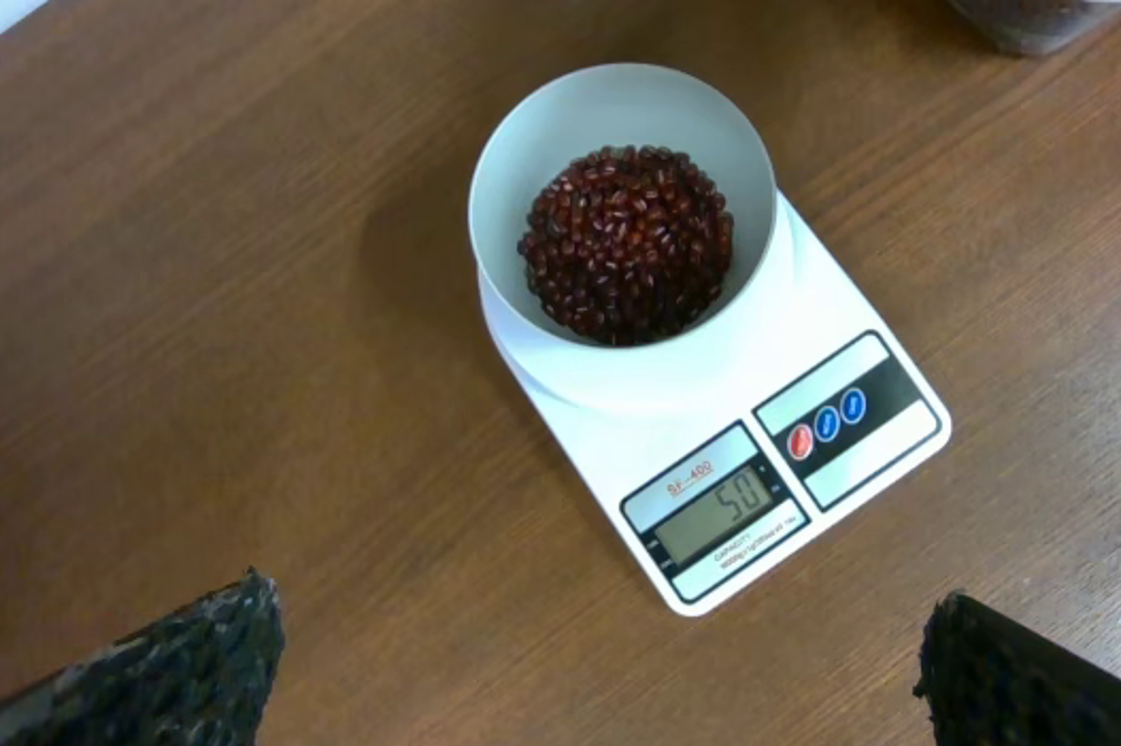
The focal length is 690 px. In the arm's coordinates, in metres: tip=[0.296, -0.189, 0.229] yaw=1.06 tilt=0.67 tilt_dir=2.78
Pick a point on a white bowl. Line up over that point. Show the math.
White bowl: pixel (620, 105)
Spot straight below the gripper: (666, 560)
Offset right in the image ≈ -0.016 m
Offset up in the image ≈ 0.190 m
Image right, in the arm's axes = (cos(yaw), sin(yaw)) = (cos(1.06), sin(1.06)) = (0.489, 0.872)
Image up, in the arm's axes = (-sin(yaw), cos(yaw)) = (-0.872, 0.489)
Move = offset right * image right + offset up * image up = -0.016 * (0.489, 0.872) + 0.190 * (-0.872, 0.489) = (-0.174, 0.079) m
New position = tip + move = (0.296, -0.189) + (-0.174, 0.079) = (0.122, -0.110) m
Distance to move = sqrt((-0.174)^2 + 0.079^2) = 0.191 m
Lined up before moving (within 0.02 m)? 0.191 >= 0.02, so no
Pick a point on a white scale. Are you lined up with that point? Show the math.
White scale: pixel (728, 466)
Spot straight below the gripper: (666, 560)
Offset right in the image ≈ 0.029 m
Offset up in the image ≈ 0.041 m
Image right, in the arm's axes = (cos(yaw), sin(yaw)) = (cos(1.06), sin(1.06)) = (0.489, 0.872)
Image up, in the arm's axes = (-sin(yaw), cos(yaw)) = (-0.872, 0.489)
Move = offset right * image right + offset up * image up = 0.029 * (0.489, 0.872) + 0.041 * (-0.872, 0.489) = (-0.022, 0.045) m
New position = tip + move = (0.296, -0.189) + (-0.022, 0.045) = (0.274, -0.144) m
Distance to move = sqrt((-0.022)^2 + 0.045^2) = 0.050 m
Lined up (within 0.02 m)? 0.050 >= 0.02, so no
